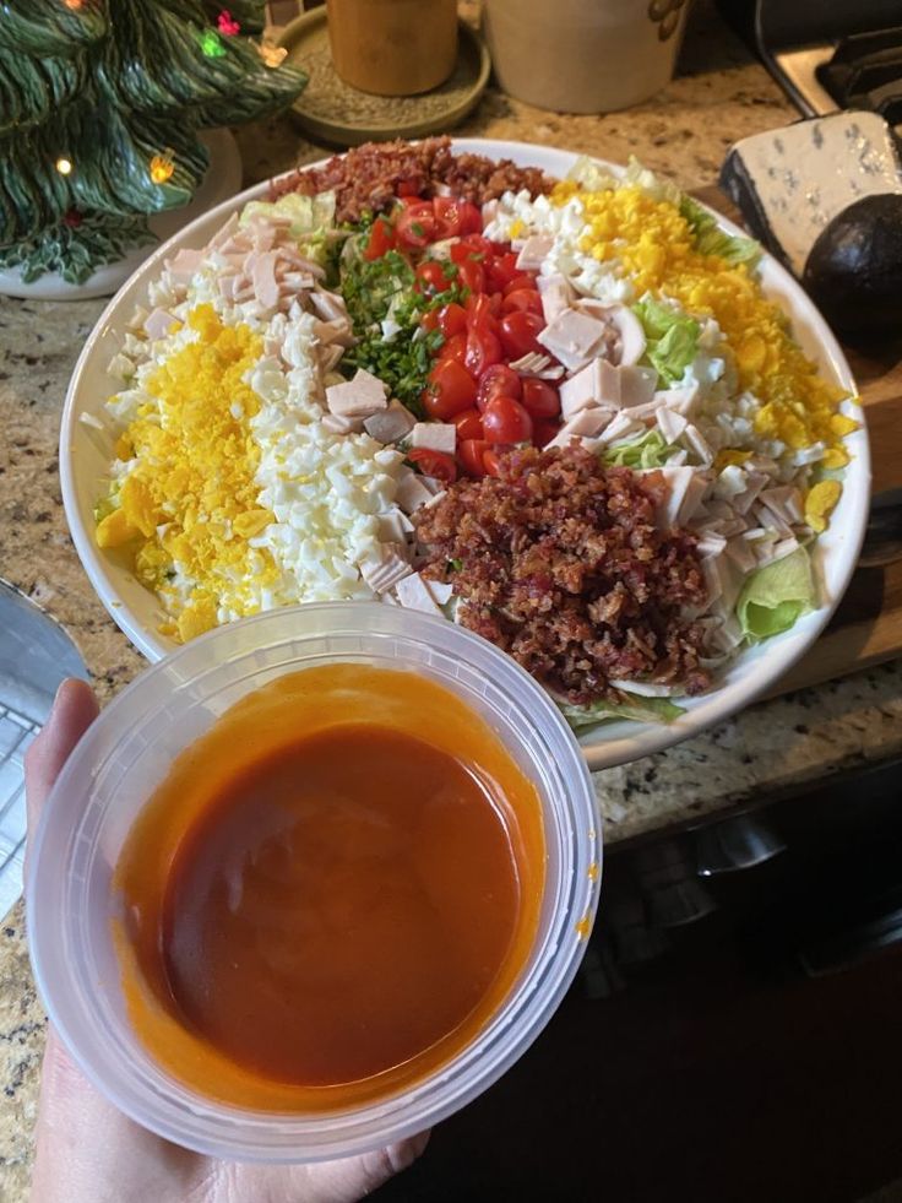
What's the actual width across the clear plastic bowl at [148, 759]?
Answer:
Around 11.7 cm
